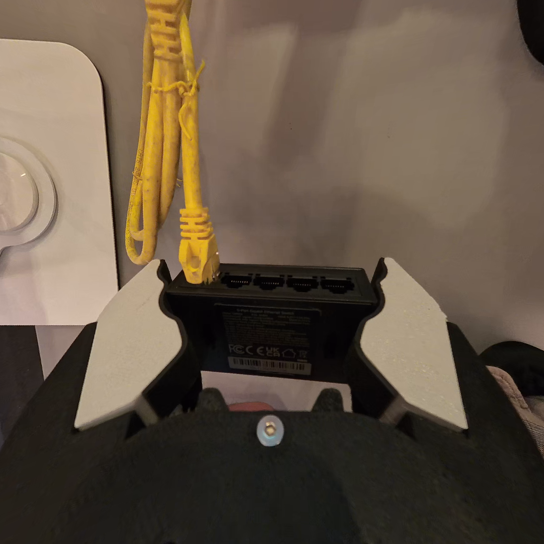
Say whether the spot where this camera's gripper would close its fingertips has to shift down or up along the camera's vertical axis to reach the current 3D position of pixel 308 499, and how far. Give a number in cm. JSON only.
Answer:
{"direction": "down", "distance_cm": 5.0}

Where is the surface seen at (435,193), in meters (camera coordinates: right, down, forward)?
(0.153, -0.073, 0.213)

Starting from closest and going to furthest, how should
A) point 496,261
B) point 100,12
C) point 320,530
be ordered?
point 320,530, point 100,12, point 496,261

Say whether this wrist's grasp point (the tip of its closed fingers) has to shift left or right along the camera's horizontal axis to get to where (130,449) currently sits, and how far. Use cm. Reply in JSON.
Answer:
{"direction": "left", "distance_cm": 2.9}

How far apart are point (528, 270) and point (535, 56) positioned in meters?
0.191

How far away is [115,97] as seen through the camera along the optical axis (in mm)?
187

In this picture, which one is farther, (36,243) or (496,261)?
(496,261)

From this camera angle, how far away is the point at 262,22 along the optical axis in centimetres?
18.5

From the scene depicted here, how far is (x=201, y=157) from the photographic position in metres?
0.198

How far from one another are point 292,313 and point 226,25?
238mm

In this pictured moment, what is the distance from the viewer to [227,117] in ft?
0.636

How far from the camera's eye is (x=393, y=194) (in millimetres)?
211

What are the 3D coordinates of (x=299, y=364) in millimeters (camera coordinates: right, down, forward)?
(13, 42, 104)

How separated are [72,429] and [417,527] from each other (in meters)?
0.072

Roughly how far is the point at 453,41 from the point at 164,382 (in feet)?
1.052

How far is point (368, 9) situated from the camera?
0.615ft

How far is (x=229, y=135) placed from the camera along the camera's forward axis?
0.196m

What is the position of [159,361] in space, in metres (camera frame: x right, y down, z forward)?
(-0.033, 0.026, 0.067)

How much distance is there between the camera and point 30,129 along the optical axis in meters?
0.183

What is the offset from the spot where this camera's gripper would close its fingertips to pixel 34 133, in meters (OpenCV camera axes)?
(-0.191, -0.101, 0.041)

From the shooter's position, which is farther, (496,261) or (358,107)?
(496,261)

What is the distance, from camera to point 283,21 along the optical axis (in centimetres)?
18.5

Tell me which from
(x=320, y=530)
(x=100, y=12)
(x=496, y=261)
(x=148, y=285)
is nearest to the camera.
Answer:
(x=320, y=530)

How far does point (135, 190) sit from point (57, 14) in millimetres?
186

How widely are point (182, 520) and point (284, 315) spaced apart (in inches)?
2.44

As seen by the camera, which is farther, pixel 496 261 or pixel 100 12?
pixel 496 261

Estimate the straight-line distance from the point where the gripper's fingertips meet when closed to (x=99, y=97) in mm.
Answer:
194
